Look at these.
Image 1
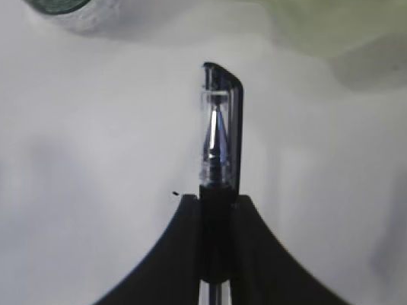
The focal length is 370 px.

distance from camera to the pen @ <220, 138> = 4 inches.
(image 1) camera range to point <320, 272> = 9 inches.
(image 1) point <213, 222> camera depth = 4 inches.
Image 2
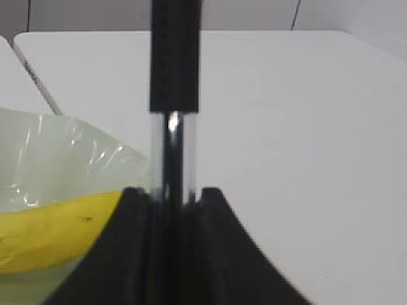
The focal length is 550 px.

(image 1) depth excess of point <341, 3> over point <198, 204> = 6 inches.
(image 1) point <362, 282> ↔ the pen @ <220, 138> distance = 7 inches.
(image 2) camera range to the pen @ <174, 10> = 4 inches.
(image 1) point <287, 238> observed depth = 10 inches.
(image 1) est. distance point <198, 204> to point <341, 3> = 8 inches.
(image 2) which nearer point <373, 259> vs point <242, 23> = Point <373, 259>.
